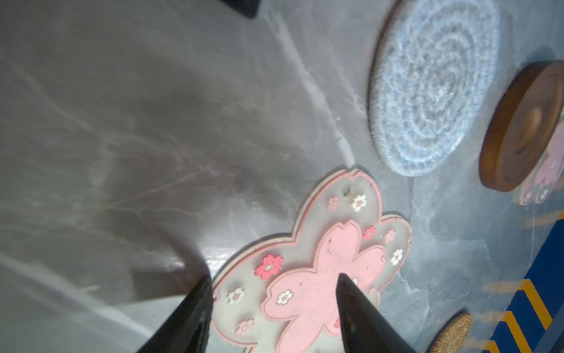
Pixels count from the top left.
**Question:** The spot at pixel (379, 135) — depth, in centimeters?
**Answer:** It's roughly 10.9cm from the lens.

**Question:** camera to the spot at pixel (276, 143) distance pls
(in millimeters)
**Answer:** 90mm or so.

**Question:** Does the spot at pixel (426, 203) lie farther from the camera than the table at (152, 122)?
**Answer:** yep

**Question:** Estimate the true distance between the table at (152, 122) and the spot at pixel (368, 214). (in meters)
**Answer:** Roughly 0.130m.

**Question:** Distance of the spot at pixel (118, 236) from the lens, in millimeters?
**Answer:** The depth is 75mm.

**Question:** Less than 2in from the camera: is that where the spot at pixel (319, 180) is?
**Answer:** nope

